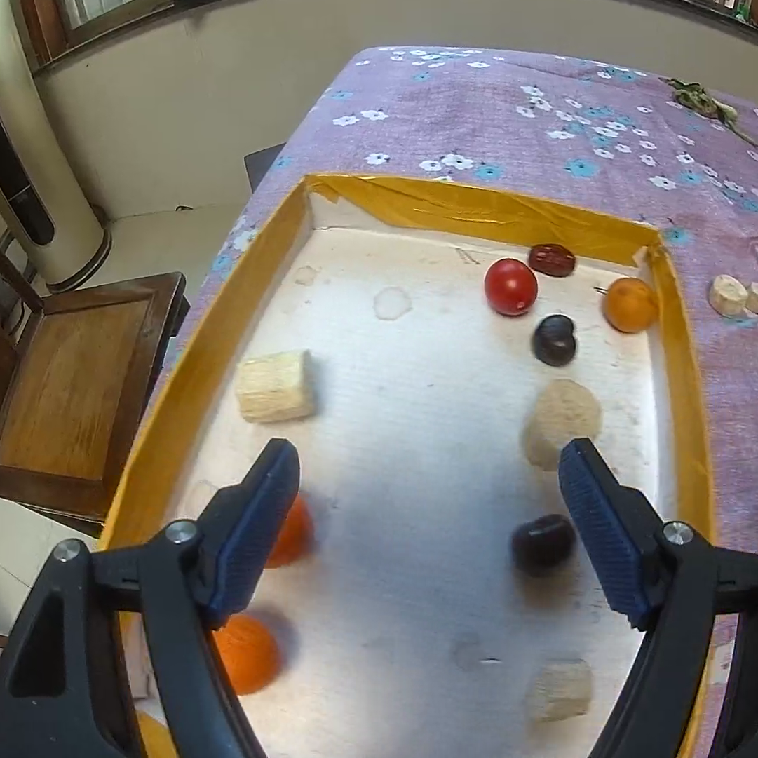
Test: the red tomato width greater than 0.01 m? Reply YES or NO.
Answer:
YES
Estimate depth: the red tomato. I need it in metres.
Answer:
I'd say 0.226 m.
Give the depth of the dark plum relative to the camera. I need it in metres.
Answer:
Depth: 0.211 m.
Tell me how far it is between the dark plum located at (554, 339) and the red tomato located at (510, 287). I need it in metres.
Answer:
Roughly 0.037 m in a straight line.
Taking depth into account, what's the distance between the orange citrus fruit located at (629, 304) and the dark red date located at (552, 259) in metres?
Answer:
About 0.056 m, straight-line.
